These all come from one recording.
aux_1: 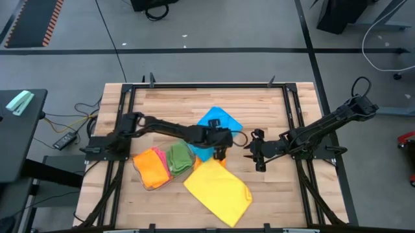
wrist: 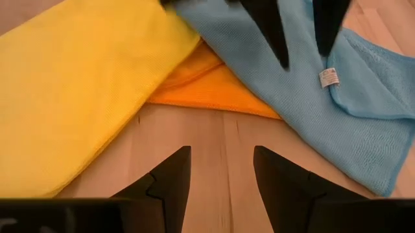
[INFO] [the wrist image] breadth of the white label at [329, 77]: 0.8 inches
